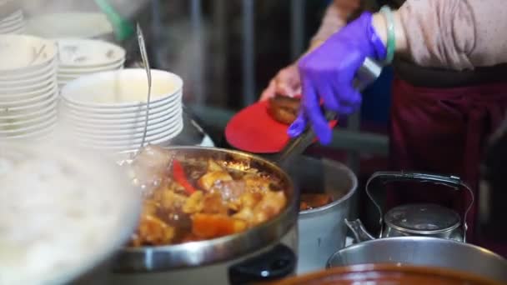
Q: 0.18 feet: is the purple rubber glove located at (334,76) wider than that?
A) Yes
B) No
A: A
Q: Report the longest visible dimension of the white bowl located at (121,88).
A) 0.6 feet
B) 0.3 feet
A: A
